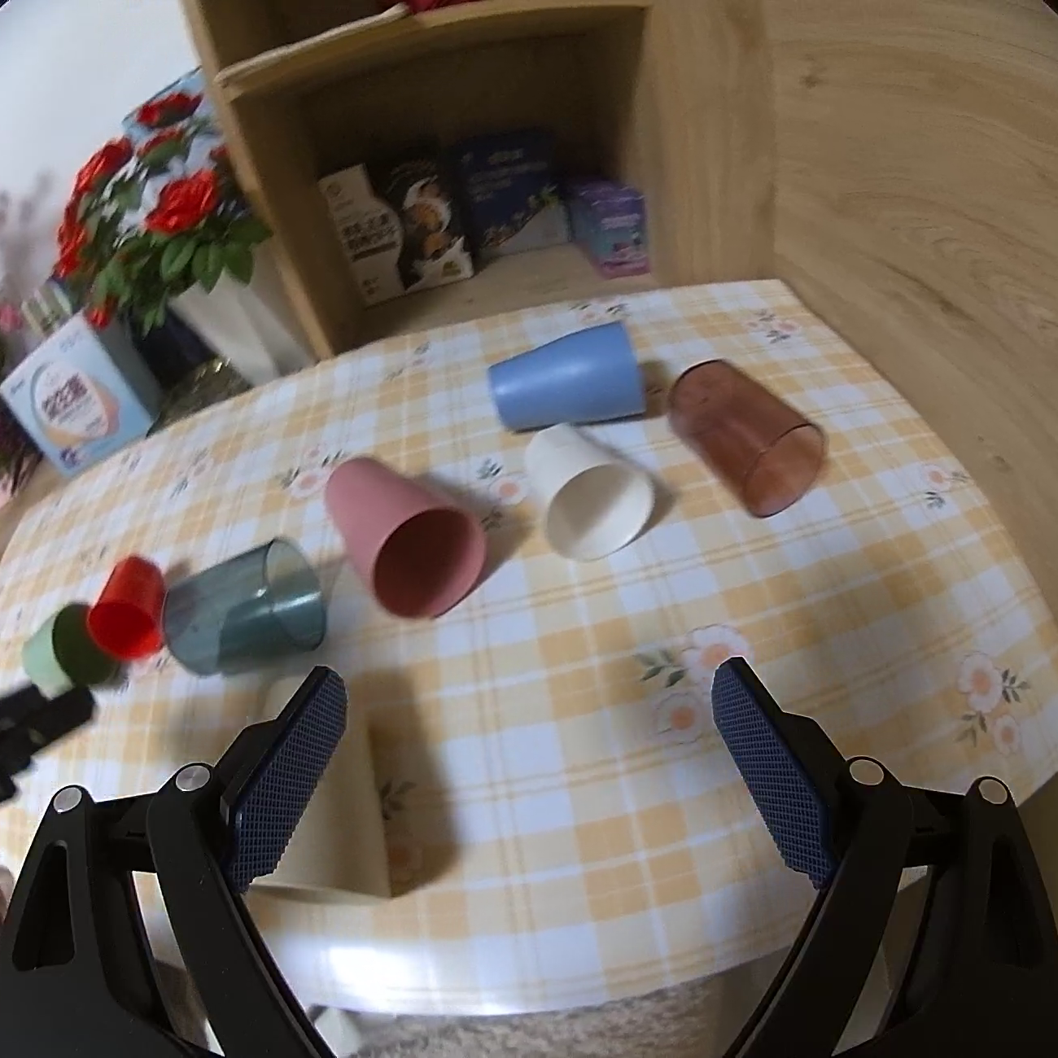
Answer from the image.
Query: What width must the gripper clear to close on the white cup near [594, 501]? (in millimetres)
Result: 79 mm
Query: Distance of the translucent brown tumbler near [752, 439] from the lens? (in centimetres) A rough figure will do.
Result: 26 cm
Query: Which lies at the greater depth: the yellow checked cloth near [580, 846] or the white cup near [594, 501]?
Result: The white cup
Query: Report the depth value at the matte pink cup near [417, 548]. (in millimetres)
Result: 313 mm
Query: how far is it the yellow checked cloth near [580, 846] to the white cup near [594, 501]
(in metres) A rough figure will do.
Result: 0.19 m
